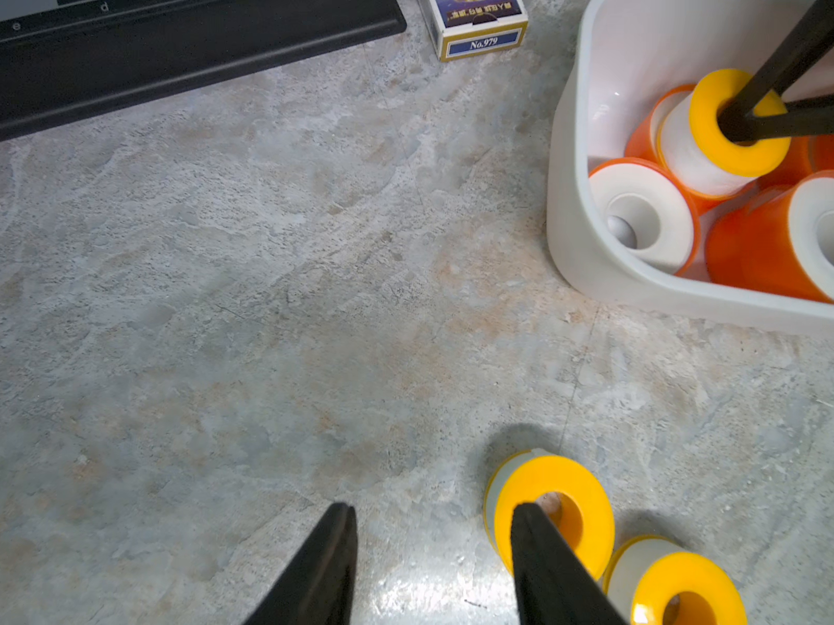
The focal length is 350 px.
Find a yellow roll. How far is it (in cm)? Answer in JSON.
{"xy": [536, 472], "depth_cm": 17.5}
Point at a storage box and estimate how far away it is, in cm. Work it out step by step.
Location: (473, 27)
Edge pixels: (428, 30), (525, 30)
Size in the image = 525 - 428 = 97 px
Physical size ≈ 6.4 cm
Depth = focal length * physical size / size in the image = 350 * 6.4 / 97 = 23.1 cm
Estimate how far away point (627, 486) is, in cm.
19.6
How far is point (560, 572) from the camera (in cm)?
6.7
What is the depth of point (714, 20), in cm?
19.6
